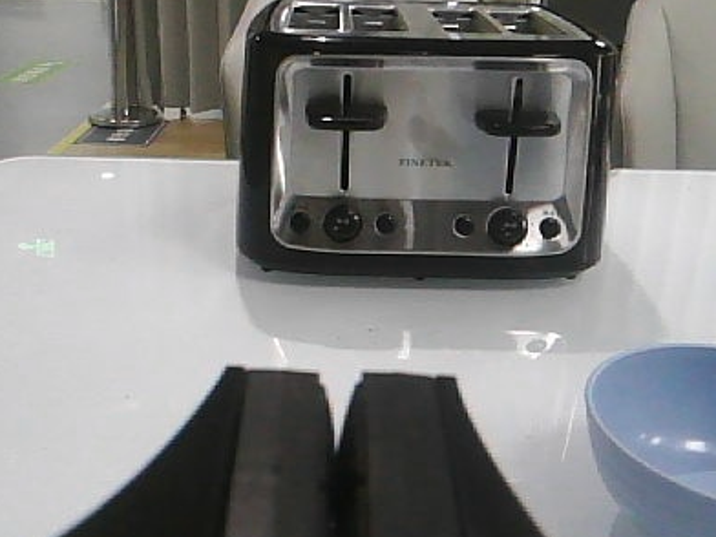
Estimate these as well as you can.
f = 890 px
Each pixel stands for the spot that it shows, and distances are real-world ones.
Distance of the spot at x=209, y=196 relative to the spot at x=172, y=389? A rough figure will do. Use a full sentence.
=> A straight line from the spot at x=172, y=389 to the spot at x=209, y=196 would be 14 in long.
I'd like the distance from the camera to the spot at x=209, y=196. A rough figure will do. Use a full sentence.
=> The camera is separated from the spot at x=209, y=196 by 32 in.
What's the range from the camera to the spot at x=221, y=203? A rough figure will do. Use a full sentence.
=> From the viewpoint of this photo, the spot at x=221, y=203 is 32 in away.
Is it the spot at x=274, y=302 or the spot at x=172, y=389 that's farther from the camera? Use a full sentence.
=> Between the spot at x=274, y=302 and the spot at x=172, y=389, the greater distance from the camera belongs to the spot at x=274, y=302.
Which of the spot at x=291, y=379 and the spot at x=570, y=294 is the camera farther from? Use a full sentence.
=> Comparing how far the spot at x=291, y=379 and the spot at x=570, y=294 are from the camera, the farther is the spot at x=570, y=294.
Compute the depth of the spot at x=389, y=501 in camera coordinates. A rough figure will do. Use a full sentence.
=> The camera is separated from the spot at x=389, y=501 by 4 in.
